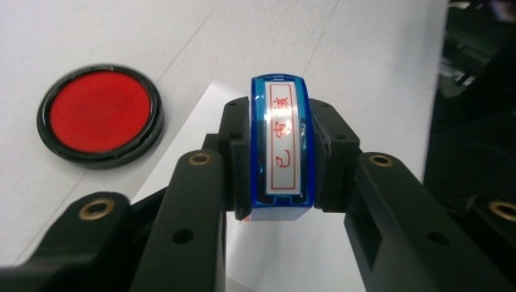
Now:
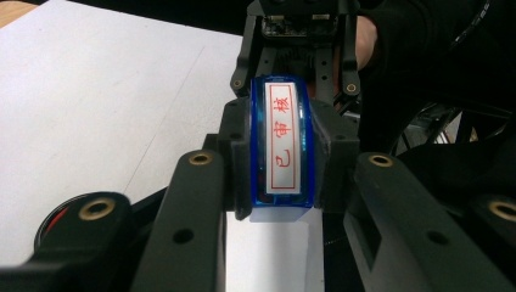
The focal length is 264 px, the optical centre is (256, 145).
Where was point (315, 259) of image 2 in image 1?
hidden
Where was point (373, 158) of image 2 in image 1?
on the gripper
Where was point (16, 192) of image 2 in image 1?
[27, 43]
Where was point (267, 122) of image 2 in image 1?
moved
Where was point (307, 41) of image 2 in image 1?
out of view
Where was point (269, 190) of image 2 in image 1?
moved
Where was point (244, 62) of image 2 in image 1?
moved
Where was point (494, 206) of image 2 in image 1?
on the gripper
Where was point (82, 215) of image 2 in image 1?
on the gripper
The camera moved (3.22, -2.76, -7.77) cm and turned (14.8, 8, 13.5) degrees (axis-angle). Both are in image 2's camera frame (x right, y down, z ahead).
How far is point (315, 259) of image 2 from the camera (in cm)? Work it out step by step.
In image 1: hidden, so can't triangulate
Depth ≈ 24.0 cm
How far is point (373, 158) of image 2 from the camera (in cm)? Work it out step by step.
In image 1: it moves with the camera, so can't triangulate
Depth ≈ 8.2 cm
